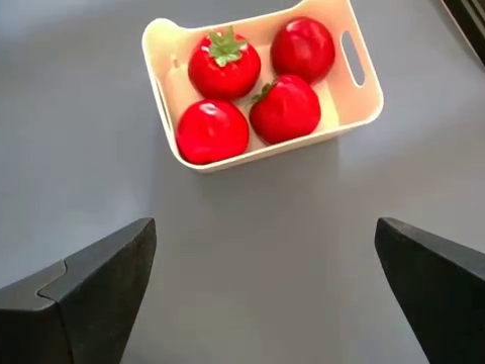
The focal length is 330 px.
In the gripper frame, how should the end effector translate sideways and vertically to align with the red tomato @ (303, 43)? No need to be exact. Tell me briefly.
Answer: The gripper should go 5cm right and 7cm up.
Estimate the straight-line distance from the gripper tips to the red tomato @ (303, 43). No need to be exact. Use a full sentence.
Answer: From the end effector fingertips to the red tomato @ (303, 43) it is 26cm.
